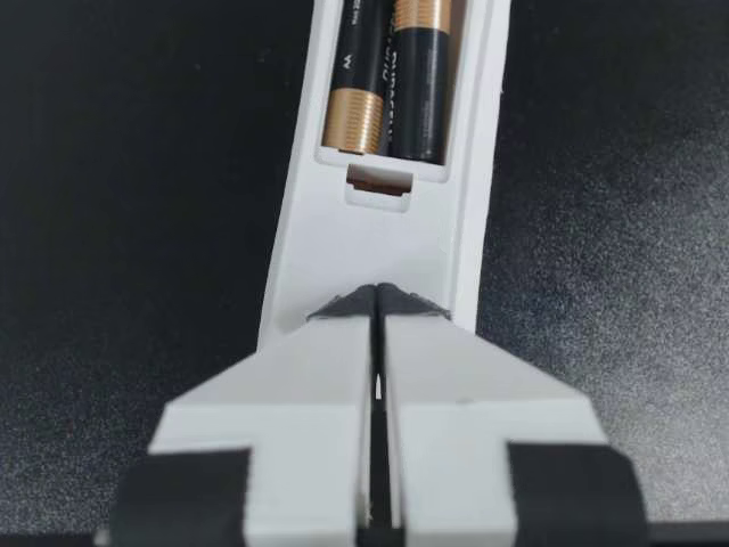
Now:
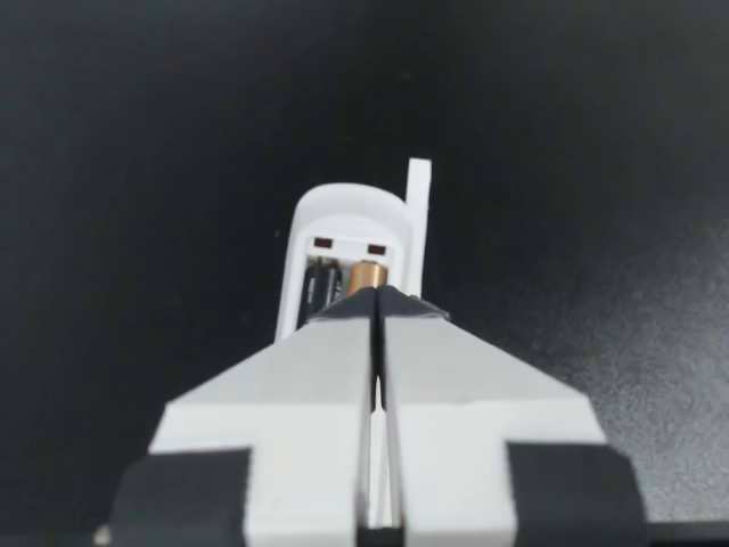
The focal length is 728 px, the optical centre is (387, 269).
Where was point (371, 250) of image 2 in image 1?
out of view
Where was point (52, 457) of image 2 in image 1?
[1, 233]
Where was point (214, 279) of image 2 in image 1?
out of view
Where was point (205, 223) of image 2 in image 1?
out of view
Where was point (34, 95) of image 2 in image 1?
out of view
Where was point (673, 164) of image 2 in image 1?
out of view
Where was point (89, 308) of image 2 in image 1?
[42, 32]
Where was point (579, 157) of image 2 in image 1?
out of view
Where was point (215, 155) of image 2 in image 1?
out of view
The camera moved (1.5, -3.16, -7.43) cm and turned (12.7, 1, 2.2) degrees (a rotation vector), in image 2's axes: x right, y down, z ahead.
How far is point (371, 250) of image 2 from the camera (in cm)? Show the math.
Same point in image 1: out of view, so can't triangulate
Depth by eye ~ 27.5 cm
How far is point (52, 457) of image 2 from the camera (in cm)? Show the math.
Same point in image 1: (1, 233)
Lens distortion: small
Corrected for the turn = (1, 233) rotated by (-12.7, -1, -2.2) degrees = (-20, 412)
Shift in x = -20 - 52 = -72 px
Pixels from centre = -20 - 387 = -407 px
Depth = (focal length * move right - pixels from centre * move ahead) / shift = (728 * 1.5 - (-407) * (-7.43)) / (-72) = (1092 - 3024.01) / (-72) = -1932.01 / (-72) = 26.8 cm
